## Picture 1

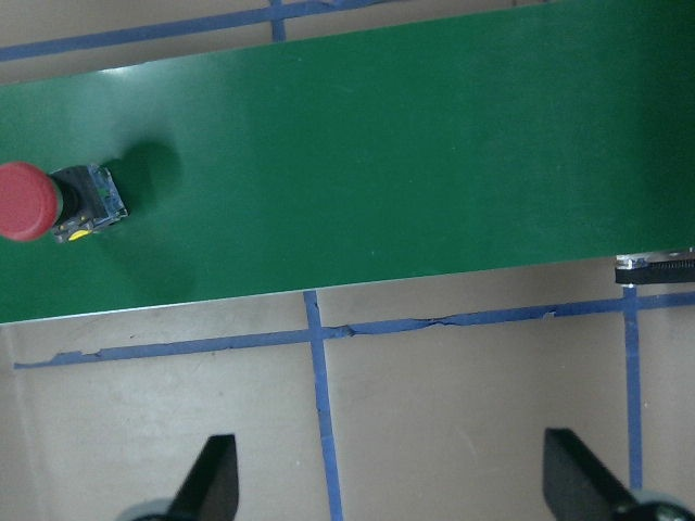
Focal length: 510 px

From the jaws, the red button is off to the left as seen in the photo.
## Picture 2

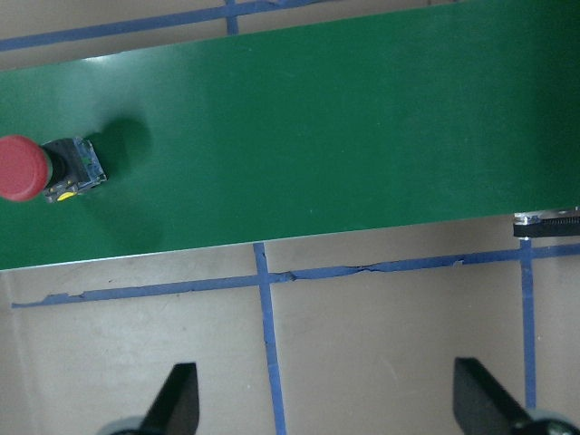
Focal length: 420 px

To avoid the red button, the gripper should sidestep right.
